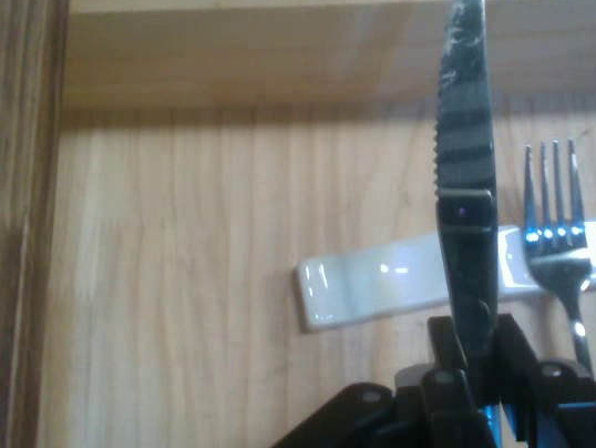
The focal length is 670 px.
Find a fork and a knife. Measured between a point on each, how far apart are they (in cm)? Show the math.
Fork: at (557, 255), depth ≈ 29.9 cm
Knife: at (466, 207), depth ≈ 16.1 cm
Difference in the image plane ≈ 6.5 cm
Depth difference = 29.9 − 16.1 = 13.8 cm
Distance = √(difference in the image plane² + depth difference²) = √(6.5² + 13.8²) = 15.3 cm
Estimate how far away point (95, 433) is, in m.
0.308
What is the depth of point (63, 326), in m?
0.319
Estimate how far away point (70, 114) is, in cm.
34.2
